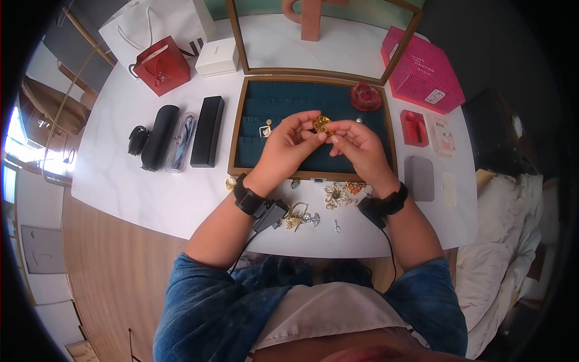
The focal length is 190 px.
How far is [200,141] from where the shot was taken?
1.189 feet

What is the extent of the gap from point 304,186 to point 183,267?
0.915 feet

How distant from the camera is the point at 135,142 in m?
0.359

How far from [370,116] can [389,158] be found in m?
0.105

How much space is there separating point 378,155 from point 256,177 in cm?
20.4

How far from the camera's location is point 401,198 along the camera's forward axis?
0.285 metres

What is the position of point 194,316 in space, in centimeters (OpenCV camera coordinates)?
(-12.2, 17.5, 16.7)

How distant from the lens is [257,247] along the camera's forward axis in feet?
1.146

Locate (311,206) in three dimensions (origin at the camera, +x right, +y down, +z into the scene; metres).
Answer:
(0.045, 0.052, 0.367)

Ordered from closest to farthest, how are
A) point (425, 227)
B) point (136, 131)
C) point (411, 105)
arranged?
point (425, 227) → point (136, 131) → point (411, 105)

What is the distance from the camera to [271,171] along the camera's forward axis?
0.285 meters

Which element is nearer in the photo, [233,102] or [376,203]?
[376,203]

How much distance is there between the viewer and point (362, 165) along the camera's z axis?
293mm

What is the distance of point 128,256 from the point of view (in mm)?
1089

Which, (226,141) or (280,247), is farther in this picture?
(226,141)

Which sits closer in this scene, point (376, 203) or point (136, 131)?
point (376, 203)

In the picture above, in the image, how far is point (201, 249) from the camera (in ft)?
0.936

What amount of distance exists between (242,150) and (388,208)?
0.307 metres

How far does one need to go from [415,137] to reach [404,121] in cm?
4.9

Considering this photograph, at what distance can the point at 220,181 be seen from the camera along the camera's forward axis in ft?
1.244

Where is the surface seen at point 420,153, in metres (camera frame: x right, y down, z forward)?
(0.339, -0.070, 0.384)

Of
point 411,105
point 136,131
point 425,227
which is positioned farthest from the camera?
point 411,105

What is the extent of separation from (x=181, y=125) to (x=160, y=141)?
0.068 m
